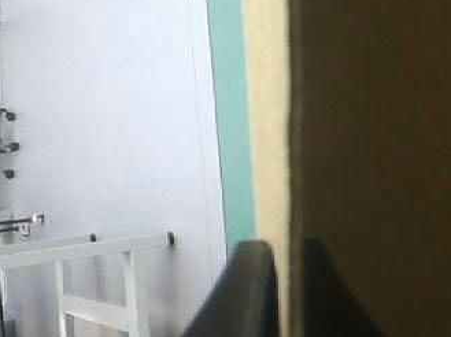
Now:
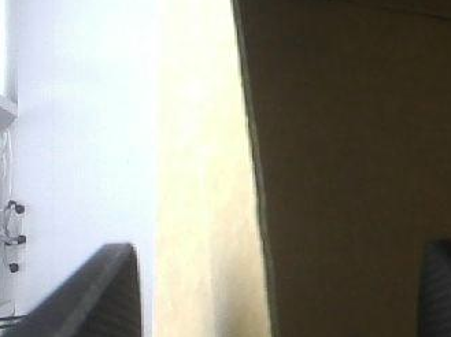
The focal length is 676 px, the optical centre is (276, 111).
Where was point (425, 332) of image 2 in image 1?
on the gripper
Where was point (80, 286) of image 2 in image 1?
on the gripper
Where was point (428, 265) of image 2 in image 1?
on the gripper
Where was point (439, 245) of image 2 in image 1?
on the gripper
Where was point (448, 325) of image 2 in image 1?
on the gripper
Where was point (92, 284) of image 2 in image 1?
on the gripper
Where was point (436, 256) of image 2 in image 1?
on the gripper
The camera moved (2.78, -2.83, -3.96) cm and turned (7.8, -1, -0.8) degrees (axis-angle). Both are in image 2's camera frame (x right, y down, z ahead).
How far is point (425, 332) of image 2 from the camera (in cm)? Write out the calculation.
In image 1: it moves with the camera, so can't triangulate
Estimated depth ~ 11.4 cm
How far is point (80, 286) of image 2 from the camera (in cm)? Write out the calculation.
In image 1: it moves with the camera, so can't triangulate
Estimated depth ~ 9.8 cm
